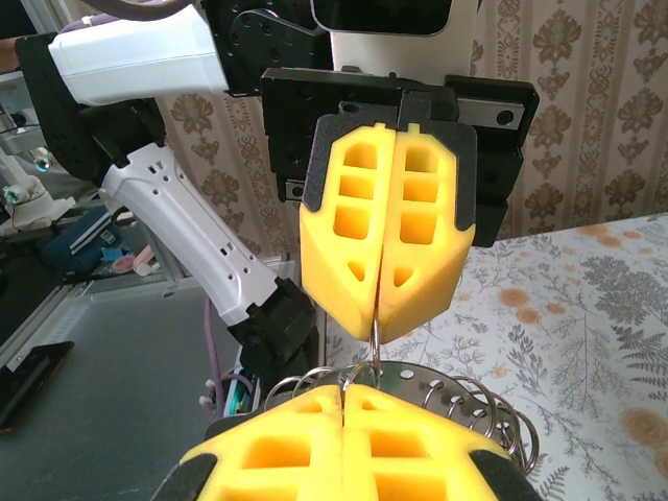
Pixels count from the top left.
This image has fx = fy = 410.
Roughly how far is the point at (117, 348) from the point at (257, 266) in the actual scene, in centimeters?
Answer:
around 37 cm
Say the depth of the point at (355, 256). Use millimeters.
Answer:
around 112 mm
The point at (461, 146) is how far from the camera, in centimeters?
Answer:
around 13 cm
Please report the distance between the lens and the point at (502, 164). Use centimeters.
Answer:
around 16 cm
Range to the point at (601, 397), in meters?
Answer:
around 0.43 m
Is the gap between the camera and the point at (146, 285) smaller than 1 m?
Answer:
yes
